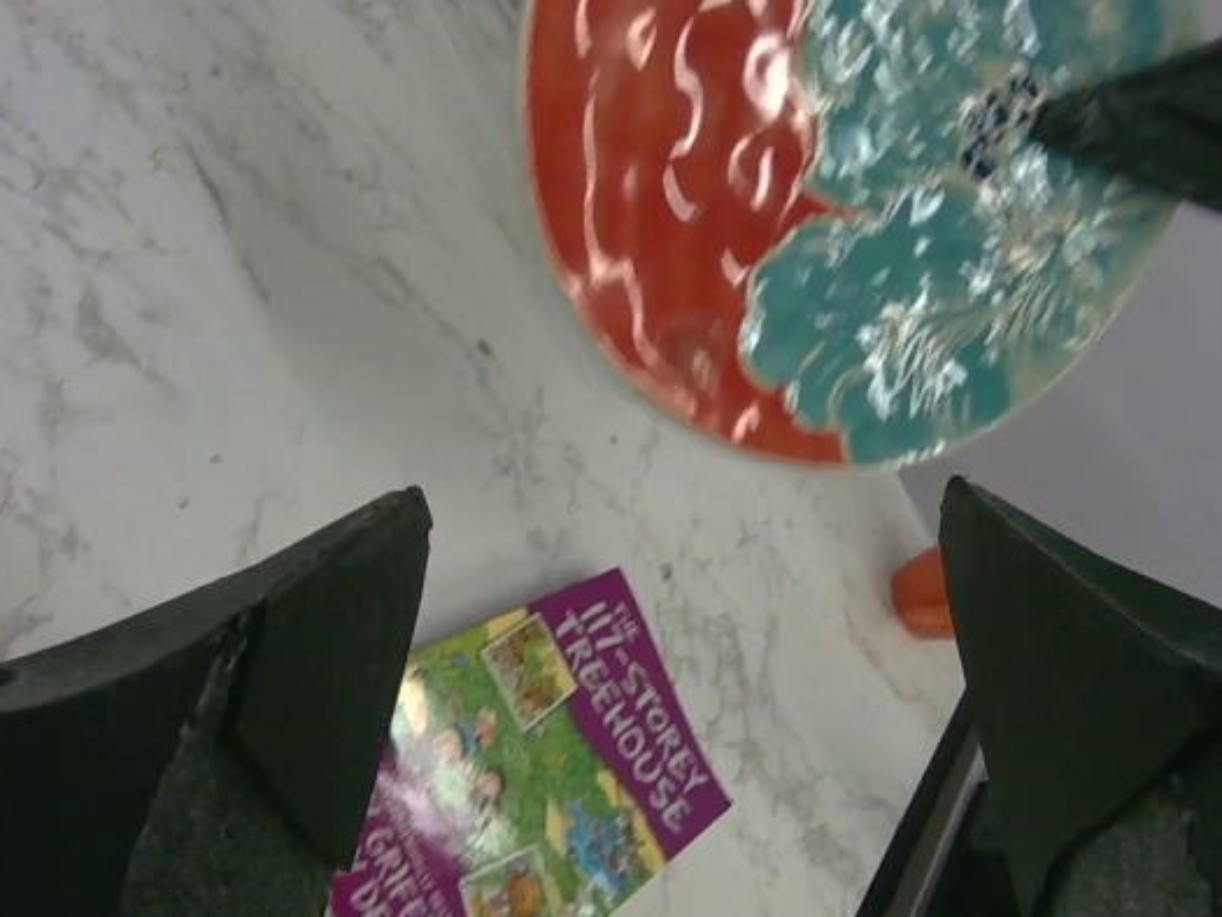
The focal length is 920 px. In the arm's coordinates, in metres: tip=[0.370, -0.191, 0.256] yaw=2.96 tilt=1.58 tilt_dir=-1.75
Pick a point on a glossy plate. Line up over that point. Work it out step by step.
Glossy plate: at (801, 33)
Spot straight below the gripper: (125, 809)
Error right in the image ≈ 0.029 m
Error up in the image ≈ 0.163 m
Image right, in the arm's axes = (cos(yaw), sin(yaw)) = (cos(2.96), sin(2.96)) = (-0.984, 0.181)
Image up, in the arm's axes = (-sin(yaw), cos(yaw)) = (-0.181, -0.984)
Move = error right × image right + error up × image up = 0.029 × (-0.984, 0.181) + 0.163 × (-0.181, -0.984) = (-0.058, -0.155) m
Goal = tip + move = (0.370, -0.191) + (-0.058, -0.155) = (0.312, -0.346) m
Distance to move = √((-0.058)² + (-0.155)²) = 0.165 m
Lined up before the move (within 0.02 m)? 0.165 ≥ 0.02, so no
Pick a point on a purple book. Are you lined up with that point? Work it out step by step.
Purple book: at (548, 778)
Spot straight below the gripper: (125, 809)
Error right in the image ≈ 0.148 m
Error up in the image ≈ 0.037 m
Image right, in the arm's axes = (cos(yaw), sin(yaw)) = (cos(2.96), sin(2.96)) = (-0.984, 0.181)
Image up, in the arm's axes = (-sin(yaw), cos(yaw)) = (-0.181, -0.984)
Move = error right × image right + error up × image up = 0.148 × (-0.984, 0.181) + 0.037 × (-0.181, -0.984) = (-0.152, -0.010) m
Goal = tip + move = (0.370, -0.191) + (-0.152, -0.010) = (0.218, -0.201) m
Distance to move = √((-0.152)² + (-0.010)²) = 0.152 m
Lined up (within 0.02 m)? 0.152 ≥ 0.02, so no
